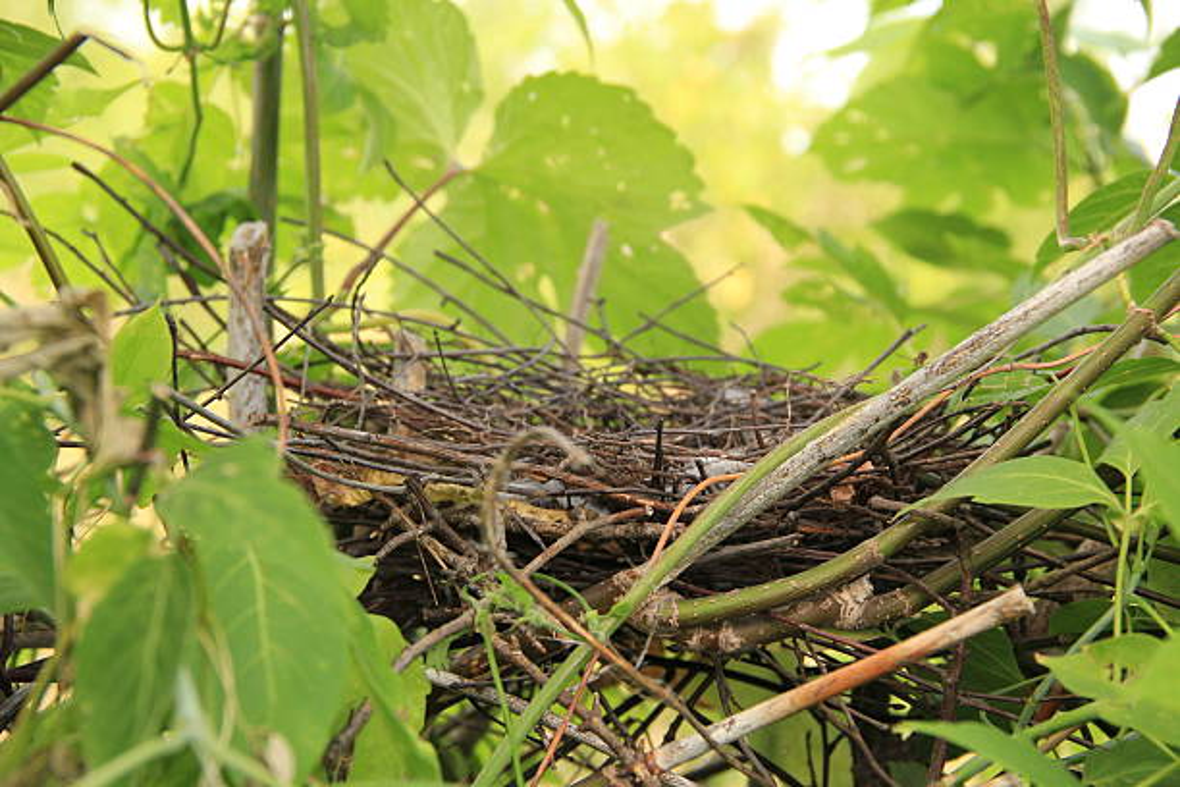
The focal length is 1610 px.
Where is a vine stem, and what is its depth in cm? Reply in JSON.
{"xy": [936, 510], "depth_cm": 53.1}
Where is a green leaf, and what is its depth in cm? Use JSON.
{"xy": [268, 593], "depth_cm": 38.8}
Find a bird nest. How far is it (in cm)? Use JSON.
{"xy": [606, 514], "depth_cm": 57.5}
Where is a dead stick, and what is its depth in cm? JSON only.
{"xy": [849, 676], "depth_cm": 47.5}
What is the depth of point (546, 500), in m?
0.579
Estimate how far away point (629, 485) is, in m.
0.573
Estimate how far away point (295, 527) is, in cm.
38.4
